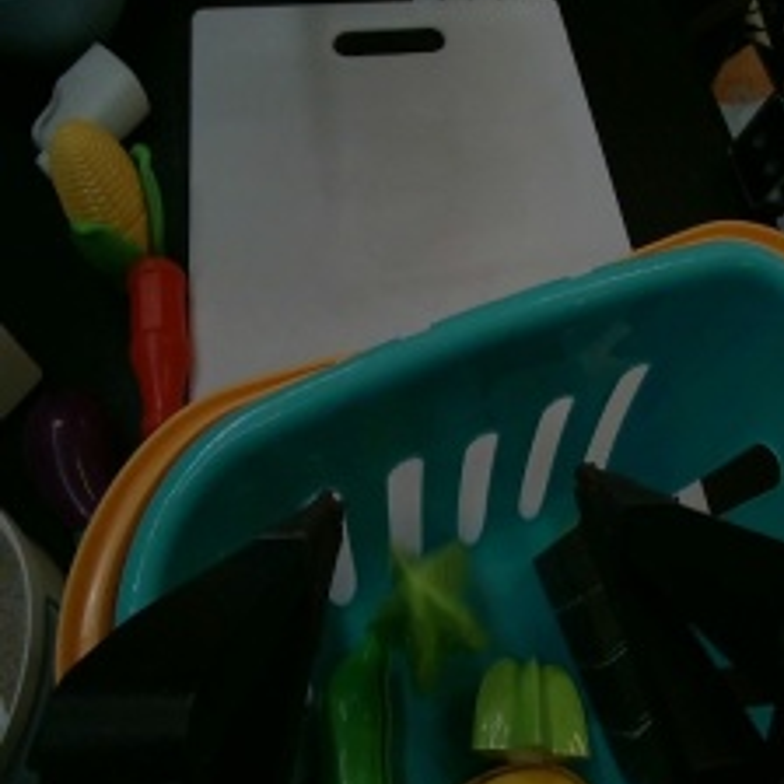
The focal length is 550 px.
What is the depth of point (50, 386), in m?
0.30
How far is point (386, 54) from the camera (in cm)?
40.5
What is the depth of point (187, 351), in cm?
29.4
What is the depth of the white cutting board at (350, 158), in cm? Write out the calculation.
Actual size: about 28.1 cm
Endpoints: (192, 206), (578, 91)
Size in pixels = sqrt((578 - 192)^2 + (206 - 91)^2) = 403 px
Distance = focal length * actual size / size in pixels = 550 * 28.1 / 403 = 38.3 cm
